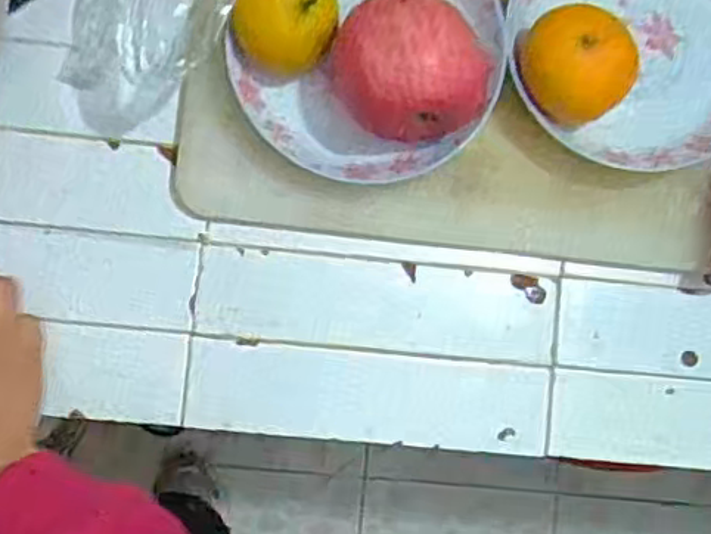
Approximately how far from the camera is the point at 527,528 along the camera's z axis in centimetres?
122.1

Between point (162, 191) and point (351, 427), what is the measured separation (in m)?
0.20

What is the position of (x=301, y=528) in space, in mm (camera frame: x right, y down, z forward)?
(-75, 365, 1203)

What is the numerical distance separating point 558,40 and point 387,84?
0.12 metres

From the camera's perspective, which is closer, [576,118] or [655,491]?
[576,118]

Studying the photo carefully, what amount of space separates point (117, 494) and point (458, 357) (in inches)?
9.56

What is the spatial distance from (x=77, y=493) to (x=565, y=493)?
948 mm

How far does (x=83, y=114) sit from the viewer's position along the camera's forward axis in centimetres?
55.7

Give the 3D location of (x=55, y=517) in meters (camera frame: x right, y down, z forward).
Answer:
(-0.145, 0.121, 0.414)

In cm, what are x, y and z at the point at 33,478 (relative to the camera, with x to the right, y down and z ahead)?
(-16.0, 10.5, 42.4)

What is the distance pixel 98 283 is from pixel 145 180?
7.3 cm

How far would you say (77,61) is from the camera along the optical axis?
1.825ft

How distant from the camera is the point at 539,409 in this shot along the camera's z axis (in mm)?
570

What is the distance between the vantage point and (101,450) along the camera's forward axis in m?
1.24

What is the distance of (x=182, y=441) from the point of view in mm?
1239

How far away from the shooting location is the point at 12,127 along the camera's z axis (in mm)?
552

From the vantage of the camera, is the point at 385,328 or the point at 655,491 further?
the point at 655,491

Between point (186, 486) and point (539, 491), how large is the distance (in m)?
0.50

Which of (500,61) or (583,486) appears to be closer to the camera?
(500,61)

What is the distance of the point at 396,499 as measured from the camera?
3.970 ft

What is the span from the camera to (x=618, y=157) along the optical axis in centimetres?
55.6
